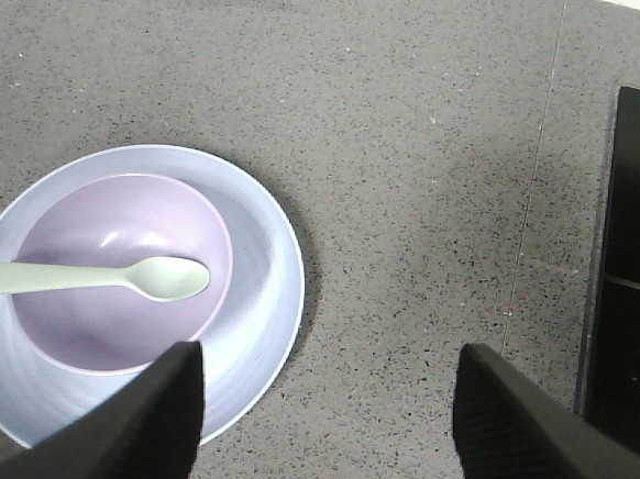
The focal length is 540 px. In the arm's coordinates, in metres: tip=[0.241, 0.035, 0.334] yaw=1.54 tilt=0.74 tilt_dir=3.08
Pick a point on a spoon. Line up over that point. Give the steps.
Spoon: pixel (164, 279)
Where the gripper would land: (311, 431)
Error right in the image ~ -0.106 m
Error up in the image ~ 0.099 m
Image right, in the arm's axes = (cos(yaw), sin(yaw)) = (cos(1.54), sin(1.54)) = (0.031, 1.000)
Image up, in the arm's axes = (-sin(yaw), cos(yaw)) = (-1.000, 0.031)
Move = error right * image right + error up * image up = -0.106 * (0.031, 1.000) + 0.099 * (-1.000, 0.031) = (-0.102, -0.103) m
New position = tip + move = (0.241, 0.035) + (-0.102, -0.103) = (0.139, -0.068) m
Length of the move = sqrt((-0.102)**2 + (-0.103)**2) = 0.145 m
Lined up already (within 0.02 m)? 0.145 >= 0.02, so no
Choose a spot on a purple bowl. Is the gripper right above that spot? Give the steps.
Purple bowl: pixel (120, 220)
Where the gripper would land: (311, 431)
Error right in the image ~ -0.143 m
Error up in the image ~ 0.144 m
Image right, in the arm's axes = (cos(yaw), sin(yaw)) = (cos(1.54), sin(1.54)) = (0.031, 1.000)
Image up, in the arm's axes = (-sin(yaw), cos(yaw)) = (-1.000, 0.031)
Move = error right * image right + error up * image up = -0.143 * (0.031, 1.000) + 0.144 * (-1.000, 0.031) = (-0.148, -0.139) m
New position = tip + move = (0.241, 0.035) + (-0.148, -0.139) = (0.093, -0.104) m
Length of the move = sqrt((-0.148)**2 + (-0.139)**2) = 0.203 m
Lined up (within 0.02 m)? 0.203 >= 0.02, so no
